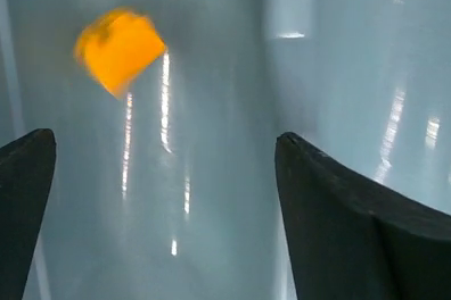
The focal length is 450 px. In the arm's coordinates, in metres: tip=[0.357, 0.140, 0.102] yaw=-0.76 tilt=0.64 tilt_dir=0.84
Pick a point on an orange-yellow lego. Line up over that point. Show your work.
Orange-yellow lego: at (120, 43)
Spot straight below the gripper: (170, 87)
Offset right in the picture ≈ -0.020 m
Offset up in the picture ≈ 0.027 m
Picture right, in the arm's axes = (cos(yaw), sin(yaw)) = (cos(-0.76), sin(-0.76)) = (0.725, -0.689)
Picture up, in the arm's axes = (-sin(yaw), cos(yaw)) = (0.689, 0.725)
Move = offset right × picture right + offset up × picture up = -0.020 × (0.725, -0.689) + 0.027 × (0.689, 0.725) = (0.004, 0.033) m
Target = tip + move = (0.357, 0.140) + (0.004, 0.033) = (0.361, 0.173) m
Distance to move = √(0.004² + 0.033²) = 0.033 m
Already lined up (within 0.02 m)? 0.033 ≥ 0.02, so no
